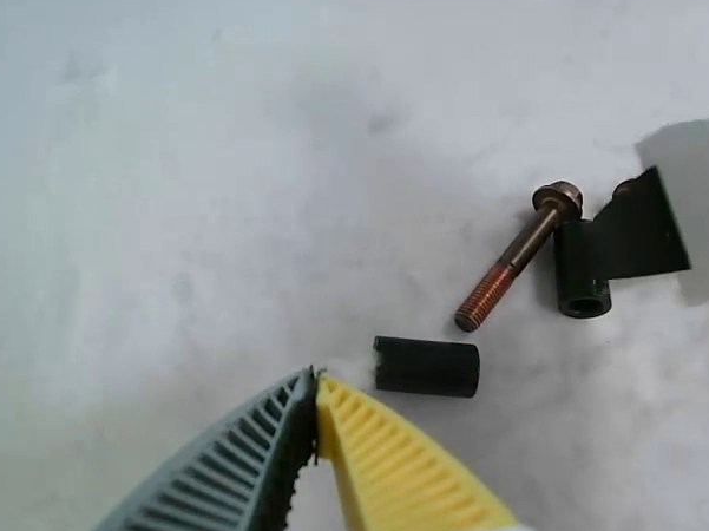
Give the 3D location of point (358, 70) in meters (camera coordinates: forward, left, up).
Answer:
(0.258, -0.002, 0.094)

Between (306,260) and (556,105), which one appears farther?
(556,105)

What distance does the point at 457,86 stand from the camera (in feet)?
0.84

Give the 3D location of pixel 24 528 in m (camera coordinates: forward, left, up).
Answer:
(0.152, 0.096, -0.076)

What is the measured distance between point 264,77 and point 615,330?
0.19m

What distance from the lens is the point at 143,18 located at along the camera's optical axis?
0.888 ft

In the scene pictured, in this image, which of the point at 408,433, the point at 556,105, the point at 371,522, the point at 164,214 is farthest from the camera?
the point at 556,105

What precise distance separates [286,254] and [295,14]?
0.476 ft

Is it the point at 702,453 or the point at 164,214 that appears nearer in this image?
the point at 702,453

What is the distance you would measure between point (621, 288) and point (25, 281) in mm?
220

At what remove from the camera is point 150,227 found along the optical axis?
0.680 feet

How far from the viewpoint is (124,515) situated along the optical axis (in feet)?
0.25

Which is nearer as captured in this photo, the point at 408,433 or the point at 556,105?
the point at 408,433

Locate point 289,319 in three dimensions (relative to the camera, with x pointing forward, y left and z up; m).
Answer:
(0.190, 0.023, -0.019)

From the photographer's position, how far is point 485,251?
208 mm

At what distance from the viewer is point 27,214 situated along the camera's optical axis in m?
0.21

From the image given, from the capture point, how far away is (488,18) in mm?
282

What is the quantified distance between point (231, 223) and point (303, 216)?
0.03 m

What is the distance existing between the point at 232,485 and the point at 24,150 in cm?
20.2

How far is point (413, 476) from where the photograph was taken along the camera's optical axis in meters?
0.09

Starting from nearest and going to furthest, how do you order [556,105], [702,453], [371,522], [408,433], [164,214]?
[371,522] → [408,433] → [702,453] → [164,214] → [556,105]

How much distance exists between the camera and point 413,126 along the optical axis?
9.48 inches

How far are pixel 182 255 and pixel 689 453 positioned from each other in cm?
18.8
